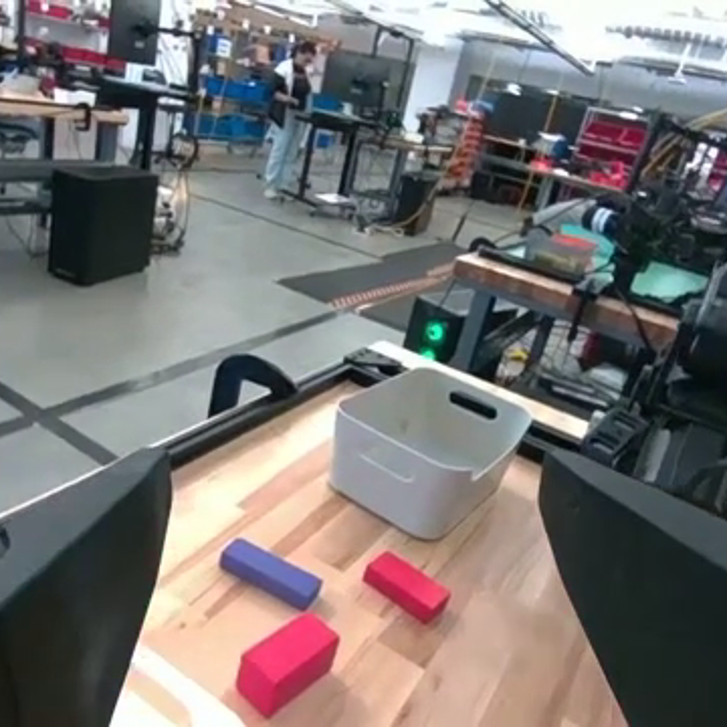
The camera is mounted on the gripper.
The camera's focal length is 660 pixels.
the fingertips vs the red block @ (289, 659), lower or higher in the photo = higher
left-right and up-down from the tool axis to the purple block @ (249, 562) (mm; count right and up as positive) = [-56, -245]
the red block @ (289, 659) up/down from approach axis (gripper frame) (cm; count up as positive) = -24
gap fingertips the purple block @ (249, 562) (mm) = 400
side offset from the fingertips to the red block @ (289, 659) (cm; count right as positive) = -2
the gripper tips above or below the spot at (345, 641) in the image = above
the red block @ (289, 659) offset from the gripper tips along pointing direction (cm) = 21
